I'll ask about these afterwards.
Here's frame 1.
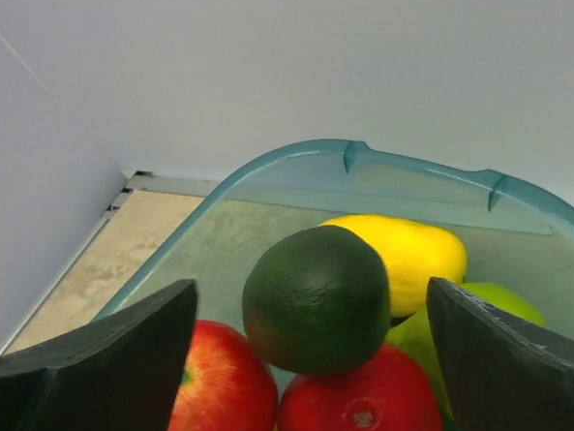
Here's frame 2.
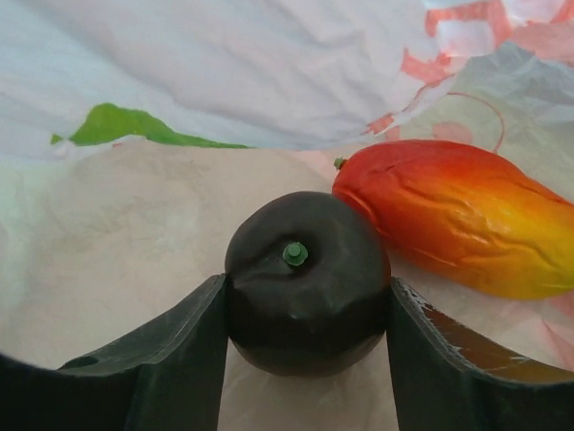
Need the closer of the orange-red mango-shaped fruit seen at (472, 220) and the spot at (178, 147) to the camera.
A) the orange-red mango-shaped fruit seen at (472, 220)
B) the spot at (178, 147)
A)

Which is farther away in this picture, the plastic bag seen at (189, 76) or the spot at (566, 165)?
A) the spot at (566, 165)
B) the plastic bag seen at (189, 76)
B)

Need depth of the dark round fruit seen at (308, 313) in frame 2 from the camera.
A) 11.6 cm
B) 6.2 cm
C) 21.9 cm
A)

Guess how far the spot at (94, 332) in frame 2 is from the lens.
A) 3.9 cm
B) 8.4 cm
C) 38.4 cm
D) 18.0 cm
D)

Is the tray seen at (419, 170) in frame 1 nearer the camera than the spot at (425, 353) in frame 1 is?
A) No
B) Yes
A)

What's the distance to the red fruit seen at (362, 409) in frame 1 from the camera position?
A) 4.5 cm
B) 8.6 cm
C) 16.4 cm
C)

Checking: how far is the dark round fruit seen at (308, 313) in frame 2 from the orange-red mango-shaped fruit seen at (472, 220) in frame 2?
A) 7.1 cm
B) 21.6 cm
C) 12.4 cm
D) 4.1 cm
A)

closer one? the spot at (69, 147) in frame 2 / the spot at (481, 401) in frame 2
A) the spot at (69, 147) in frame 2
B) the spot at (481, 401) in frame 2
B)

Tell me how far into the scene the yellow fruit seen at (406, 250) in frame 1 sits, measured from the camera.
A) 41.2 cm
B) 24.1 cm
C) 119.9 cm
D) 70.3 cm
B)

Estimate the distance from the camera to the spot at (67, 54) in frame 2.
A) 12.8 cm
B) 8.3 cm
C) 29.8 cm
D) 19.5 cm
C)

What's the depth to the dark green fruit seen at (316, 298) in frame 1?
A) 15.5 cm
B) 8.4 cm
A)

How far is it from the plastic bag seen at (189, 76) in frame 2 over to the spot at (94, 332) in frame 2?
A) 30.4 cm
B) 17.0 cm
B)

